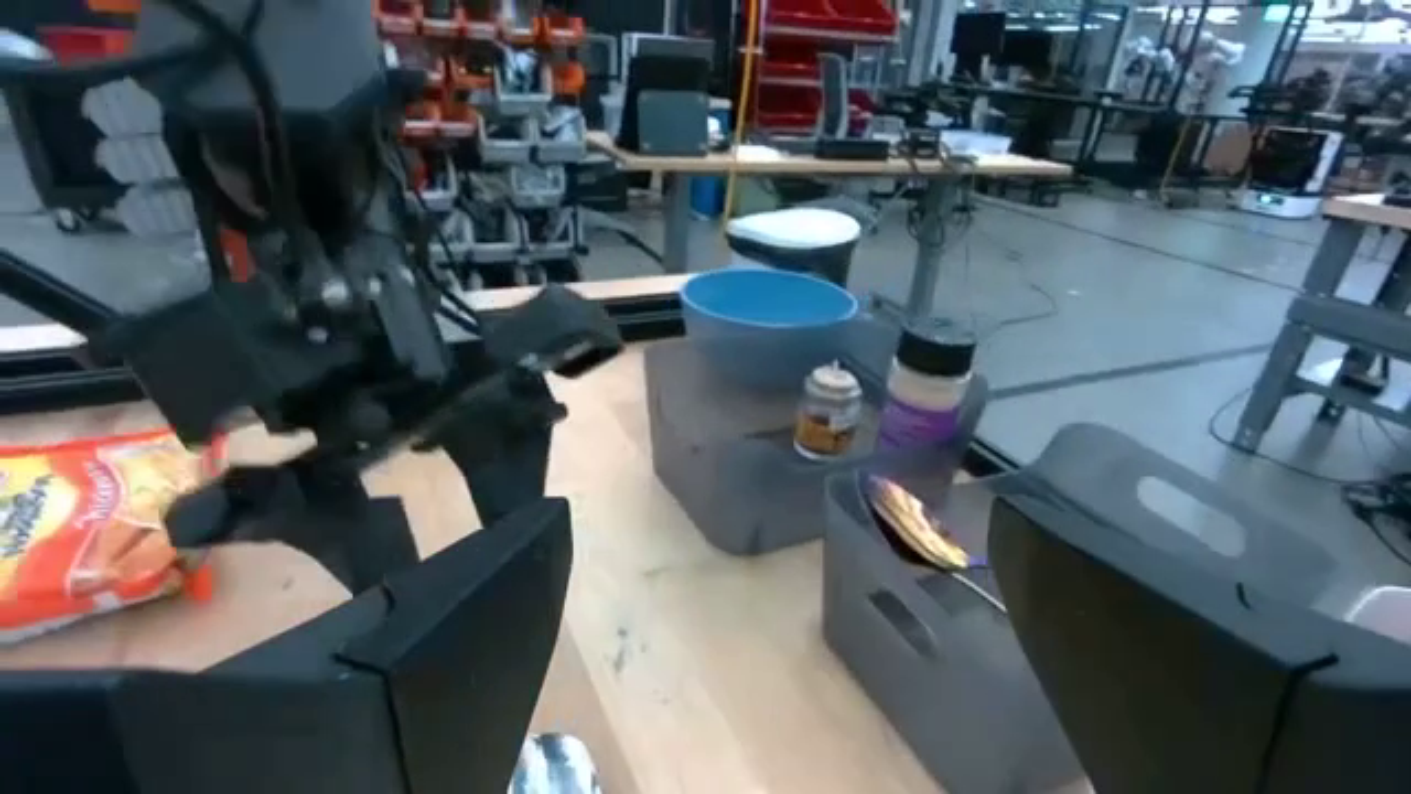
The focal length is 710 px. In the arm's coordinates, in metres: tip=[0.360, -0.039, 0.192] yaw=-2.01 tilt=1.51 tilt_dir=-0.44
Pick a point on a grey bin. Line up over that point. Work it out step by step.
Grey bin: pixel (918, 636)
Where the gripper would land: below the picture
Gap right in the picture ≈ 0.079 m
Gap up in the picture ≈ 0.135 m
Picture right, in the arm's axes = (cos(yaw), sin(yaw)) = (cos(-2.01), sin(-2.01)) = (-0.425, -0.905)
Picture up, in the arm's axes = (-sin(yaw), cos(yaw)) = (0.905, -0.425)
Move = gap right × picture right + gap up × picture up = 0.079 × (-0.425, -0.905) + 0.135 × (0.905, -0.425) = (0.089, -0.129) m
Target = tip + move = (0.360, -0.039) + (0.089, -0.129) = (0.449, -0.168) m
Length of the move = √(0.089² + (-0.129)²) = 0.157 m
Lined up already (within 0.02 m)? 0.157 ≥ 0.02, so no
